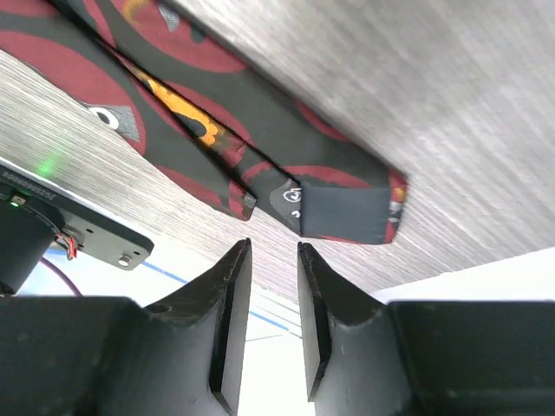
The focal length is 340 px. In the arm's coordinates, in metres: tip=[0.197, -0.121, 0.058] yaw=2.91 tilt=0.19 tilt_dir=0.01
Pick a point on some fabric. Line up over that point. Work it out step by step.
Fabric: at (234, 140)
Where the gripper would land: (288, 176)
Offset right in the picture ≈ -0.028 m
Offset up in the picture ≈ 0.018 m
Picture right, in the arm's axes = (cos(yaw), sin(yaw)) = (cos(2.91), sin(2.91)) = (-0.973, 0.230)
Picture up, in the arm's axes = (-sin(yaw), cos(yaw)) = (-0.230, -0.973)
Move = offset right * picture right + offset up * picture up = -0.028 * (-0.973, 0.230) + 0.018 * (-0.230, -0.973) = (0.023, -0.024) m
New position = tip + move = (0.197, -0.121) + (0.023, -0.024) = (0.220, -0.145) m
Distance to move = sqrt(0.023^2 + (-0.024)^2) = 0.033 m
Lined up before the move (within 0.02 m)? 0.033 >= 0.02, so no
